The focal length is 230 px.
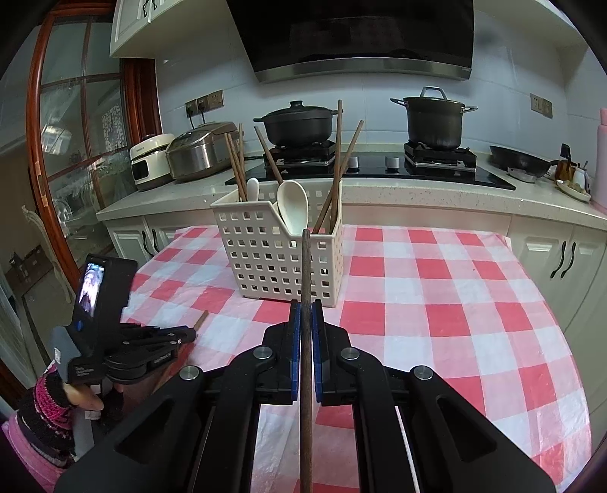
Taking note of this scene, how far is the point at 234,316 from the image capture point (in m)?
0.307

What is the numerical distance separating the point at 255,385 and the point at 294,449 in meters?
0.152

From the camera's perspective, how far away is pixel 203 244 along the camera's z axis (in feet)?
1.727

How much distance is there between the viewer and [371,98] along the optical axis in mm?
825

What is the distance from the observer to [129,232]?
2.559 feet

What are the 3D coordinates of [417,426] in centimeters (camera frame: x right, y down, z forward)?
(3.6, 5.6, 5.3)

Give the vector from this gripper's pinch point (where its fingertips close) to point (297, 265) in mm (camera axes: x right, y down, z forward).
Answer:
(-10, -20, 151)

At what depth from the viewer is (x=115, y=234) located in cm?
82.9

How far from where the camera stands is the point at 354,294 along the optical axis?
0.322 m

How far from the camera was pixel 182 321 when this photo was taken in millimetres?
301

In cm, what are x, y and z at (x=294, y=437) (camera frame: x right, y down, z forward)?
(-0.9, 16.5, 16.0)

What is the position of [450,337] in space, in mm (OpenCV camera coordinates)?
(174, 103, 227)

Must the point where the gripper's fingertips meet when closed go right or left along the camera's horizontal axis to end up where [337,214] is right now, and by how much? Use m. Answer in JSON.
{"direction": "right", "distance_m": 0.039}

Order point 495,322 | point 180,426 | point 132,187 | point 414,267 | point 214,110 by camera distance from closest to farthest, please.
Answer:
point 180,426 → point 495,322 → point 414,267 → point 214,110 → point 132,187

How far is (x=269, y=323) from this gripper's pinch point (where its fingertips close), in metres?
0.178

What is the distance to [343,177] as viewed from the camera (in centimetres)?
53.4

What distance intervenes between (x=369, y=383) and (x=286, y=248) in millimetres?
214

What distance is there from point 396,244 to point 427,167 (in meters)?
0.339

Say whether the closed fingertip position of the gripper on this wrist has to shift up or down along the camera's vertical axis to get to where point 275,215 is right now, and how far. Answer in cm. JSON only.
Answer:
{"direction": "up", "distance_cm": 7.5}

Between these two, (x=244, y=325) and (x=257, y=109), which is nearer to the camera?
(x=244, y=325)

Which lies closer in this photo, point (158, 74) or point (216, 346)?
point (216, 346)

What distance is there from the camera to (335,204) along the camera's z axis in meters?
0.285

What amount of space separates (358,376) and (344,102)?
3.494ft

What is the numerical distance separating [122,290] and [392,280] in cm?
33.9

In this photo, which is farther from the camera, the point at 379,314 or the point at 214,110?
the point at 214,110

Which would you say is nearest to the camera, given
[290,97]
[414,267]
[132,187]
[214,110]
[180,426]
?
[180,426]

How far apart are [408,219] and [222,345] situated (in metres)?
0.435
